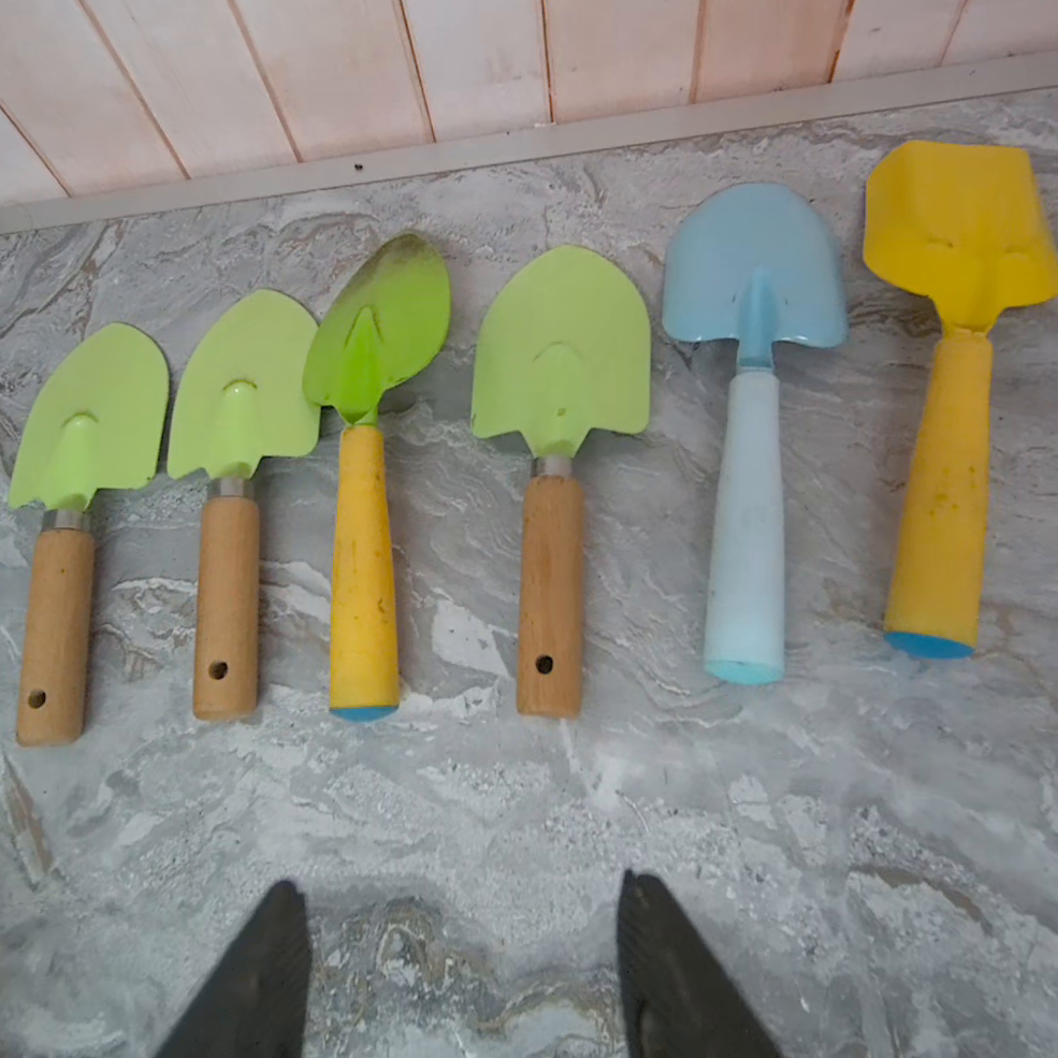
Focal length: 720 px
At full length, the yellow handle @ (x=939, y=568) measures close to 10.6 cm.
In this image, the depth of the yellow shovel @ (x=954, y=211) is roughly 26.9 cm.
From the camera's viewpoint, the farther of the yellow handle @ (x=939, y=568) and the blue shovel @ (x=753, y=264) is the blue shovel.
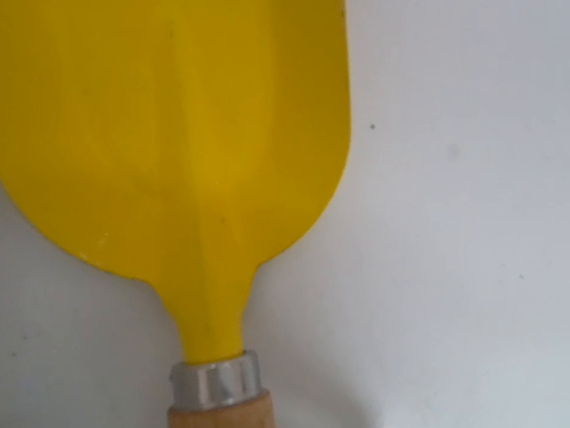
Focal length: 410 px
At full length, the metal ferrule @ (x=218, y=384) measures close to 1.6 cm.
In this image, the depth of the yellow shovel @ (x=150, y=22) is roughly 7.5 cm.
